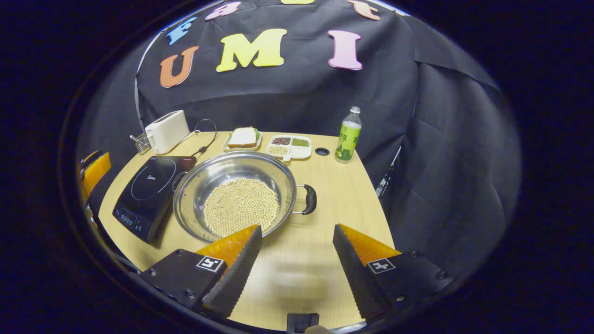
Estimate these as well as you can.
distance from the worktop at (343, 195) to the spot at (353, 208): 0.051 meters
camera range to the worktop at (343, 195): 0.387 meters
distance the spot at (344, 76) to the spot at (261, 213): 0.746 meters
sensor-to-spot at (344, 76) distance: 0.570 meters
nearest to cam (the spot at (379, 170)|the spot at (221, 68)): the spot at (221, 68)
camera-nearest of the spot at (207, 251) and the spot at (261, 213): the spot at (207, 251)
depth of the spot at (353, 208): 0.352 meters
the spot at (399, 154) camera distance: 0.780 meters
